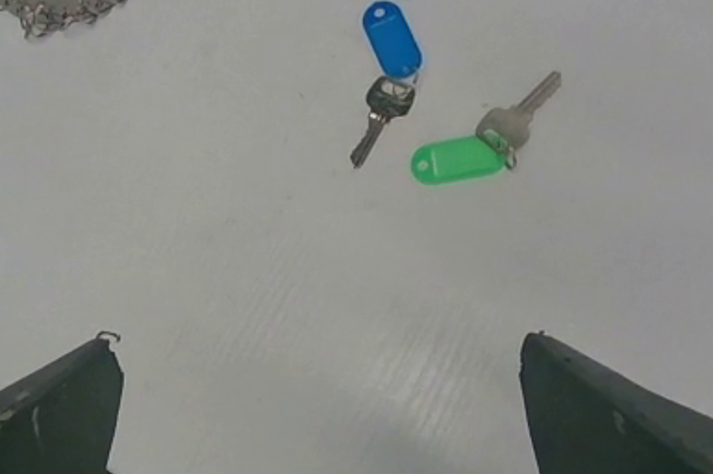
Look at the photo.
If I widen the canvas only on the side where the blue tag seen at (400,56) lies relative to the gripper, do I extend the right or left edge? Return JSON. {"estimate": "right"}
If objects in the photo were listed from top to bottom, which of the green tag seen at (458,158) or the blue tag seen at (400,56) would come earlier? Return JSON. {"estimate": "the blue tag"}
